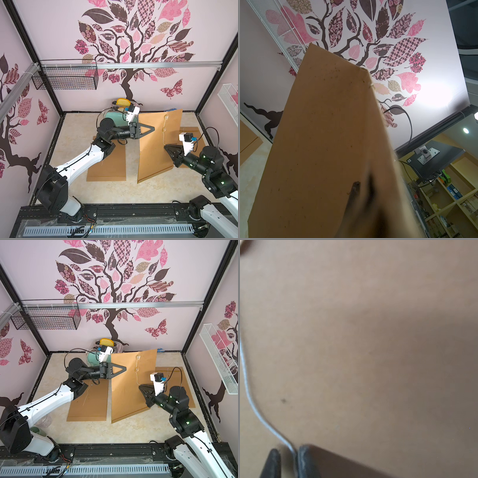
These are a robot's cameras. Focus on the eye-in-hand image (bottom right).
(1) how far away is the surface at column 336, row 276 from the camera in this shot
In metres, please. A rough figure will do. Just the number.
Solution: 0.07
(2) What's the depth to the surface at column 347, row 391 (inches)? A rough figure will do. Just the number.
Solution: 3
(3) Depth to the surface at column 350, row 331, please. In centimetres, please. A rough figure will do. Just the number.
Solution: 8
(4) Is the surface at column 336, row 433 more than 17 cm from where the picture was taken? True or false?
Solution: false
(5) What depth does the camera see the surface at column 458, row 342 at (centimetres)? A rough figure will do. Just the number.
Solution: 8
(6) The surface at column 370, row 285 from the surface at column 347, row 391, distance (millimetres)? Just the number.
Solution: 40
